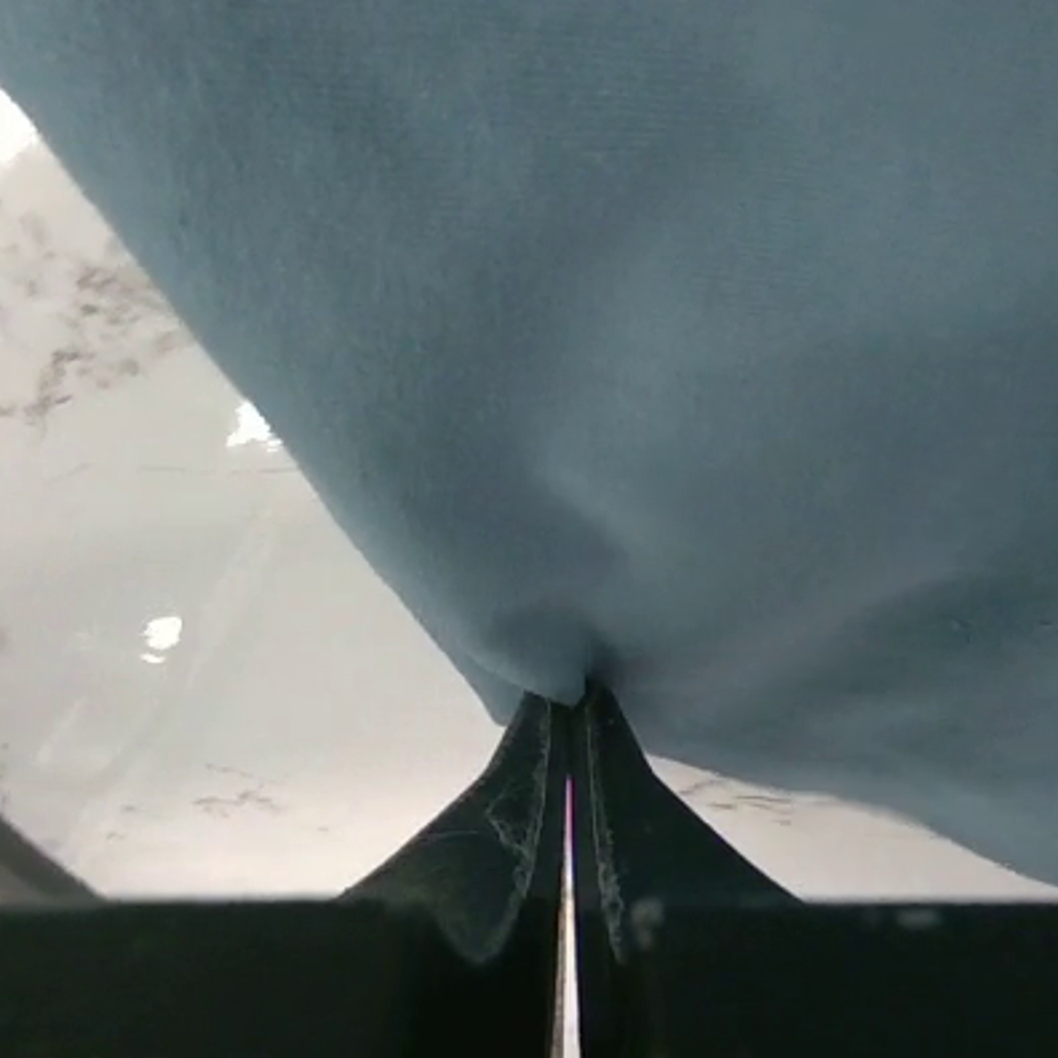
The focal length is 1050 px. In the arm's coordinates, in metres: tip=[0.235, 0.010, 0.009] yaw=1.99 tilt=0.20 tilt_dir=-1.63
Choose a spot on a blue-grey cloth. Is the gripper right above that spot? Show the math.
Blue-grey cloth: at (883, 345)
Spot straight below the gripper: (574, 695)
Gap right in the picture ≈ 0.032 m
Gap up in the picture ≈ 0.064 m
Picture right, in the arm's axes = (cos(yaw), sin(yaw)) = (cos(1.99), sin(1.99)) = (-0.407, 0.913)
Picture up, in the arm's axes = (-sin(yaw), cos(yaw)) = (-0.913, -0.407)
Move = gap right * picture right + gap up * picture up = 0.032 * (-0.407, 0.913) + 0.064 * (-0.913, -0.407) = (-0.071, 0.003) m
New position = tip + move = (0.235, 0.010) + (-0.071, 0.003) = (0.164, 0.013) m
Distance to move = sqrt((-0.071)^2 + 0.003^2) = 0.071 m
Lined up (within 0.02 m)? 0.071 >= 0.02, so no
